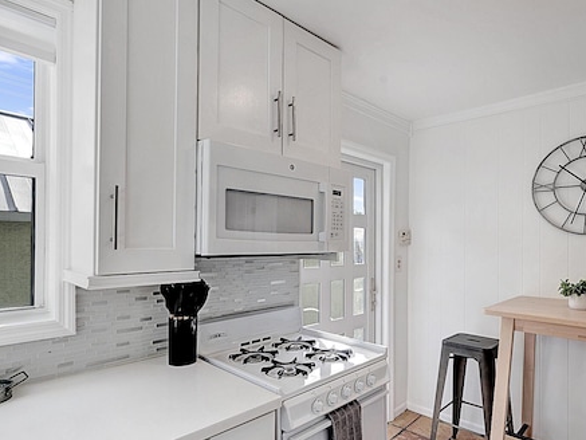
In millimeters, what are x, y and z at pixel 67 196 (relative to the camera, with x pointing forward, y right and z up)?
(1518, -829, 81)

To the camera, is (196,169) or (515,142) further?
(515,142)

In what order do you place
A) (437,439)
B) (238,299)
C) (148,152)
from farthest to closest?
(437,439)
(238,299)
(148,152)

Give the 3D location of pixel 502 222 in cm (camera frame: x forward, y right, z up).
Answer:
(264, 148, -2)

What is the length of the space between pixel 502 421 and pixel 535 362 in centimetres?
68

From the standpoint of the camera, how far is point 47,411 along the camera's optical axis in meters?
1.17

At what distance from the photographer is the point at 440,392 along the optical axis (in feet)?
7.85

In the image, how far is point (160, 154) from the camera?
1.40 meters

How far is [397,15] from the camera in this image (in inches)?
67.7

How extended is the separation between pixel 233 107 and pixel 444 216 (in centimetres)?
200

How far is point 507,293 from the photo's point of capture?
2.58 metres

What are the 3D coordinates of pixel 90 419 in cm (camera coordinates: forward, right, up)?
(111, -57, -57)

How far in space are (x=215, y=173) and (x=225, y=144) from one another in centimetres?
13

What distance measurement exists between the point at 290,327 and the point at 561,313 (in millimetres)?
1417

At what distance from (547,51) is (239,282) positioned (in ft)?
6.46

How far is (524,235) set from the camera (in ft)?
8.30

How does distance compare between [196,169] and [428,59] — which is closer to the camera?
[196,169]

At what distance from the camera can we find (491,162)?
272 cm

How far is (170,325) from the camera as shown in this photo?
159 cm

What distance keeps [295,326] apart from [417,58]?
5.23 feet

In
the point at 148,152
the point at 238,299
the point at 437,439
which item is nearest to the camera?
the point at 148,152

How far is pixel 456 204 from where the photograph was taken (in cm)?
288

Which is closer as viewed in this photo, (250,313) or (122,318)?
(122,318)
